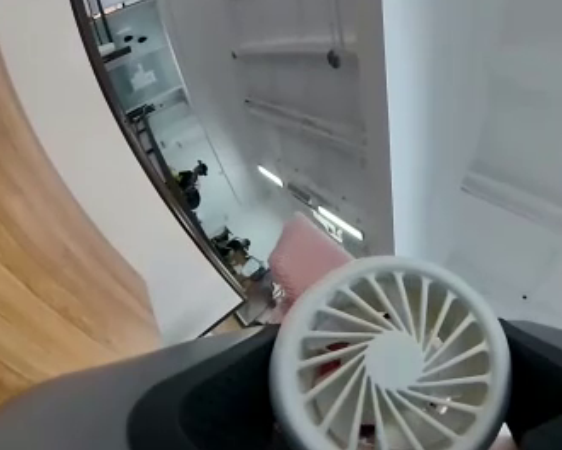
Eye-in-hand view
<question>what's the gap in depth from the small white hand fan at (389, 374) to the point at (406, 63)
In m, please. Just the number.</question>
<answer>1.14</answer>
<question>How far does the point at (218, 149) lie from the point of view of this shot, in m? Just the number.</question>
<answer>6.35</answer>
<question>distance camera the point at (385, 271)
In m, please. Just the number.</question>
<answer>0.08</answer>
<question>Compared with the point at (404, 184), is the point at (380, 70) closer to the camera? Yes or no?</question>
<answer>Yes.</answer>
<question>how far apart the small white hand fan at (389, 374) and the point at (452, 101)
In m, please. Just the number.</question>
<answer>2.26</answer>
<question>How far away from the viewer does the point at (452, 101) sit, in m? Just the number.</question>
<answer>1.59</answer>
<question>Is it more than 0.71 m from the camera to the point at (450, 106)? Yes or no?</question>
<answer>Yes.</answer>
